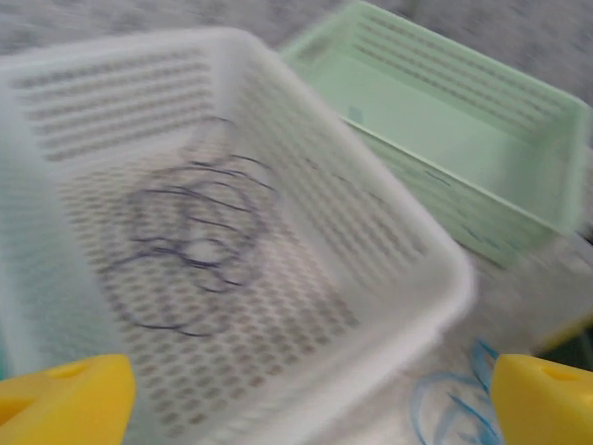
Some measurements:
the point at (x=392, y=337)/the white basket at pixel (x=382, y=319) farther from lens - the white basket at pixel (x=382, y=319)
